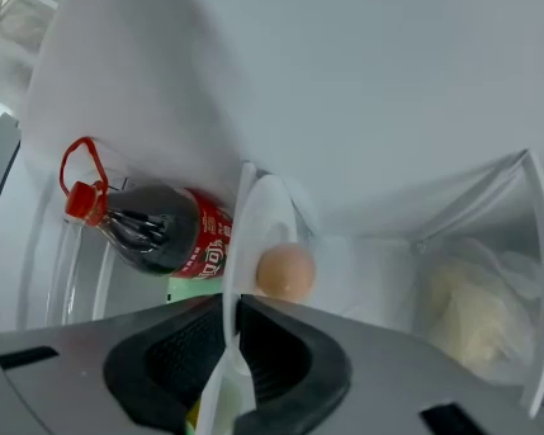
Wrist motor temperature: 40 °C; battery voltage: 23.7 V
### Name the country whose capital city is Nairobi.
Kenya

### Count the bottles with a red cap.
There is one bottle with a red cap.

### If I'm looking through this camera, how far away is the bottle @ (x=148, y=233) in cm?
About 14.8 centimeters

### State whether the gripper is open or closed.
The gripper looks closed or nearly closed, with its two black fingers close together.

### How far away does the red label @ (x=208, y=244) sit from the point where this was shot in cm?
About 19.3 centimeters

### which one closer to camera, the fridge @ (x=341, y=36) or the spot at (x=246, y=152)?
The fridge @ (x=341, y=36)

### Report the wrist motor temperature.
40 °C

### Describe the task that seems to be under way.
The gripper seems to be reaching into a fridge door to pick up or put away something on its shelves.

